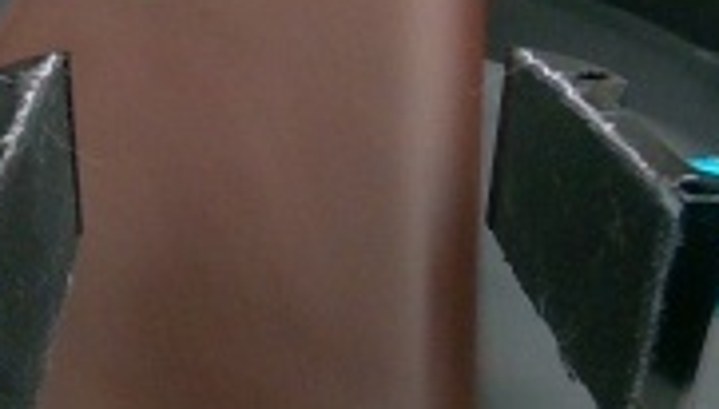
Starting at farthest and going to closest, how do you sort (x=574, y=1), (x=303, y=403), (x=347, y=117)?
(x=574, y=1) → (x=347, y=117) → (x=303, y=403)

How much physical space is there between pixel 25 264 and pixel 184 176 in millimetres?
63

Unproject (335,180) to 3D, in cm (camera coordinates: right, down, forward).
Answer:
(-0.4, -0.4, 14.4)

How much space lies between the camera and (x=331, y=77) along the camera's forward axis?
15.4 cm

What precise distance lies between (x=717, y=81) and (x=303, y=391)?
0.309 feet

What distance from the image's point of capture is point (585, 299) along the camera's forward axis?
0.307 feet

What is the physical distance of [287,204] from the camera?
0.141m

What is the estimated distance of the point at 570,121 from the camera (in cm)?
9.5

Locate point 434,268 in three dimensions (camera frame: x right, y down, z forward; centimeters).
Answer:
(1.1, 1.0, 14.0)

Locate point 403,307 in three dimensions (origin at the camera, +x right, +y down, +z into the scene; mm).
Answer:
(6, 16, 137)

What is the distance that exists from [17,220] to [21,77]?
0.022 metres

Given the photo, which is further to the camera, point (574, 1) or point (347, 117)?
point (574, 1)

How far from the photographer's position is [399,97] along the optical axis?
14.8cm

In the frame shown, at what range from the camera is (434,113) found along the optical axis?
0.480 feet

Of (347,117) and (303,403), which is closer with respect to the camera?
(303,403)

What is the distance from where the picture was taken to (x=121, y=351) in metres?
0.132

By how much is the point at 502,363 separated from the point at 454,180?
1.17 inches

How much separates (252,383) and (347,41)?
0.211 feet

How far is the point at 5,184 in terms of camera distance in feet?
0.260

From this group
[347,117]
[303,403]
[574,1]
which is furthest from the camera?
[574,1]

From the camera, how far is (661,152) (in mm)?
86
